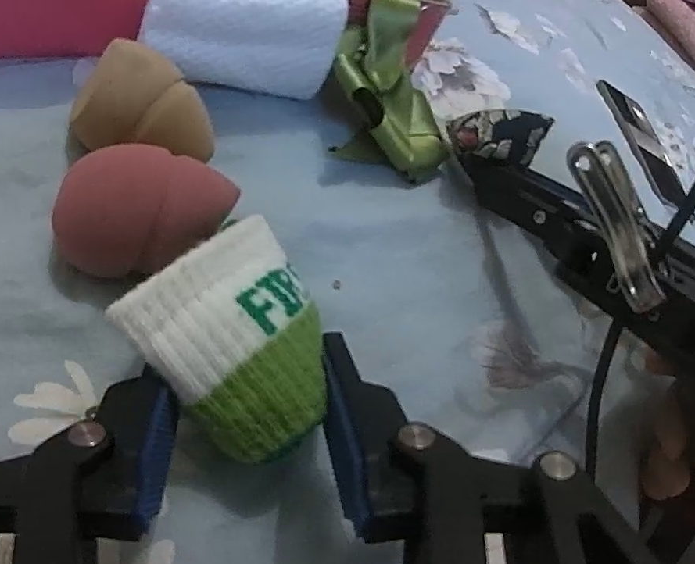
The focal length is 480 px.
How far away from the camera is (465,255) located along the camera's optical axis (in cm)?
19.5

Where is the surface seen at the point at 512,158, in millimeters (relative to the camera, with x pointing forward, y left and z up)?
(197, -74, 51)

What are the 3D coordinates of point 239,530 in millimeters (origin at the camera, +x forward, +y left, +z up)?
(109, 24, -64)

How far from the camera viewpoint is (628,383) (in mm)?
194

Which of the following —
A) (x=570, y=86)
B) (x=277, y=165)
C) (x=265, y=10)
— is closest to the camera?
(x=265, y=10)

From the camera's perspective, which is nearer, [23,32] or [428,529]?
[428,529]

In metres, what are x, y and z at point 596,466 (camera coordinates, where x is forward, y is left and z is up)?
(0.164, -0.103, -0.075)

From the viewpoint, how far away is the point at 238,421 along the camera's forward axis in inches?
3.86

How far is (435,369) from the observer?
163 millimetres

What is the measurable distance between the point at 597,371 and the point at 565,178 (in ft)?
0.394

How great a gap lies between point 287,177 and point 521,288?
0.110 metres

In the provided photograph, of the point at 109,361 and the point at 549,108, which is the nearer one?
the point at 109,361

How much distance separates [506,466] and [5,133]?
6.97 inches

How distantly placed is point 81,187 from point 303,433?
0.081m

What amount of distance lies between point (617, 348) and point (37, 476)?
0.226 m

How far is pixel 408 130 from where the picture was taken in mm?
199

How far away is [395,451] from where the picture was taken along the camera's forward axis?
0.266 ft

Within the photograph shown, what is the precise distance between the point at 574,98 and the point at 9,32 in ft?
1.231

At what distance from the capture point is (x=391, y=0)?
7.25 inches

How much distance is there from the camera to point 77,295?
0.119m

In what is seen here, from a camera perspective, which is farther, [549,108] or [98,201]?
[549,108]

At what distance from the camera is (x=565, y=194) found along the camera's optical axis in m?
0.180

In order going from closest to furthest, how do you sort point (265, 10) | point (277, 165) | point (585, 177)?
point (585, 177)
point (265, 10)
point (277, 165)
